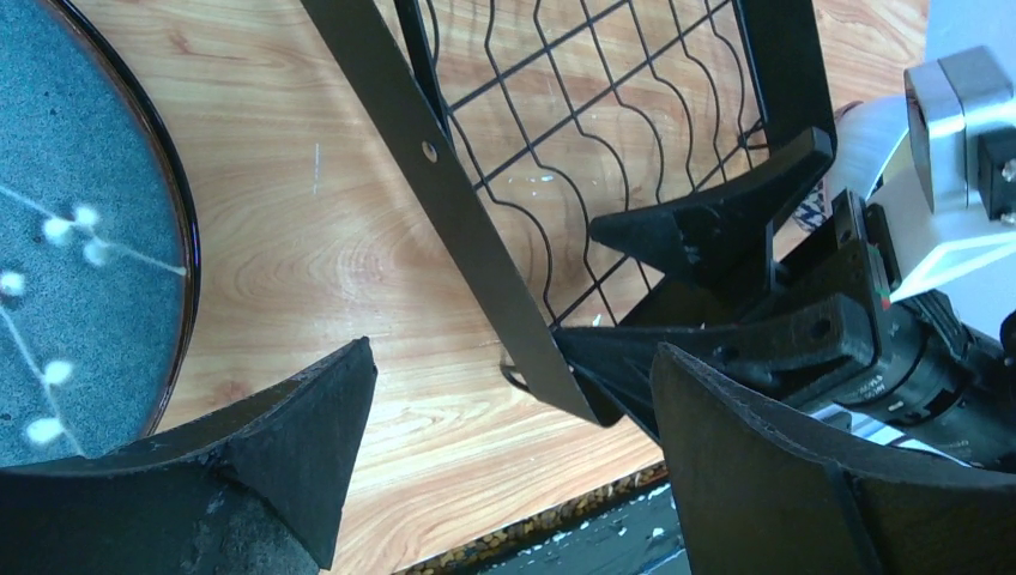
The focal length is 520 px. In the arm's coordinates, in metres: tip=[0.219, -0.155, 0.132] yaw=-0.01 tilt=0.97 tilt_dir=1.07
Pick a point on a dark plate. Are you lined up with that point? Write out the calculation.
Dark plate: pixel (100, 278)
Going straight down, the gripper lands at: (366, 310)
Error right in the image: about -0.098 m
Error up in the image: about 0.019 m
Image right, in the arm's axes = (cos(yaw), sin(yaw)) = (cos(-0.01), sin(-0.01)) = (1.000, -0.010)
Image up, in the arm's axes = (-sin(yaw), cos(yaw)) = (0.010, 1.000)
Move = error right * image right + error up * image up = -0.098 * (1.000, -0.010) + 0.019 * (0.010, 1.000) = (-0.098, 0.020) m
Goal = tip + move = (0.219, -0.155) + (-0.098, 0.020) = (0.121, -0.135) m
Distance to move = sqrt((-0.098)^2 + 0.020^2) = 0.100 m
Lined up (within 0.02 m)? 0.100 >= 0.02, so no
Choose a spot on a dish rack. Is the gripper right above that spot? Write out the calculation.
Dish rack: pixel (566, 113)
Going straight down, the gripper lands at: (366, 310)
Error right in the image: about 0.121 m
Error up in the image: about 0.112 m
Image right, in the arm's axes = (cos(yaw), sin(yaw)) = (cos(-0.01), sin(-0.01)) = (1.000, -0.010)
Image up, in the arm's axes = (-sin(yaw), cos(yaw)) = (0.010, 1.000)
Move = error right * image right + error up * image up = 0.121 * (1.000, -0.010) + 0.112 * (0.010, 1.000) = (0.122, 0.111) m
Goal = tip + move = (0.219, -0.155) + (0.122, 0.111) = (0.341, -0.044) m
Distance to move = sqrt(0.122^2 + 0.111^2) = 0.165 m
Lined up (within 0.02 m)? 0.165 >= 0.02, so no
